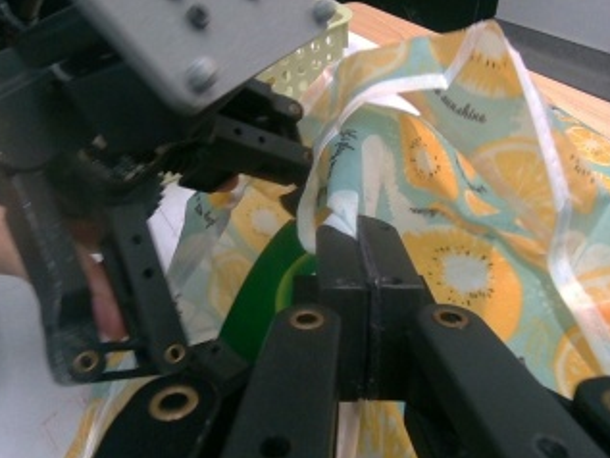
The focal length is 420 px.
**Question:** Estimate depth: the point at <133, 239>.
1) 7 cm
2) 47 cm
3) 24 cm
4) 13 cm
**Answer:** 4

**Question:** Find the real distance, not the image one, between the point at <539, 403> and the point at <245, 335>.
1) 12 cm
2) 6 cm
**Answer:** 1

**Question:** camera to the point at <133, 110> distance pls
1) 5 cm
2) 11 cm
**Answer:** 2

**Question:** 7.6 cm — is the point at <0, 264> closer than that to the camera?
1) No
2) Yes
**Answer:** 1

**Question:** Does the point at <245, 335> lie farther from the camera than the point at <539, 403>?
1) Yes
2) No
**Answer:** 1

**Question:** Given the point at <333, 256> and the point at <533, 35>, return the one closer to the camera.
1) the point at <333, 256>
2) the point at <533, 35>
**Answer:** 1

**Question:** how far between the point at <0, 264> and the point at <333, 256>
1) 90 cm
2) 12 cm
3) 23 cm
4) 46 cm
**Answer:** 2

